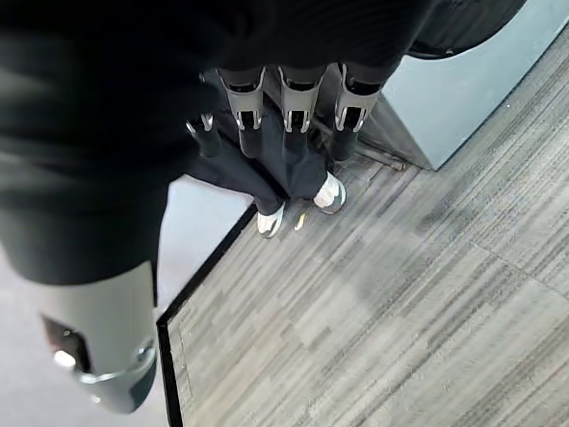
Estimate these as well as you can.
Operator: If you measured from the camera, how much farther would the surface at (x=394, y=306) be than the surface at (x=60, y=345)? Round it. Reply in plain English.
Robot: 64cm.
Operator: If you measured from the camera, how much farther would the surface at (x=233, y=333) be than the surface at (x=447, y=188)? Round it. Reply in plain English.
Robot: 26cm.
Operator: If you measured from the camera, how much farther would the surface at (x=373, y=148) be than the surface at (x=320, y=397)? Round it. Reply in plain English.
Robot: 21cm.
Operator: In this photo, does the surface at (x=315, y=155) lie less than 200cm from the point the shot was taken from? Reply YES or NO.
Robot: YES
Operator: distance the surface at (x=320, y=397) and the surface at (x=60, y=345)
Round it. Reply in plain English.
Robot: Roughly 79cm in a straight line.
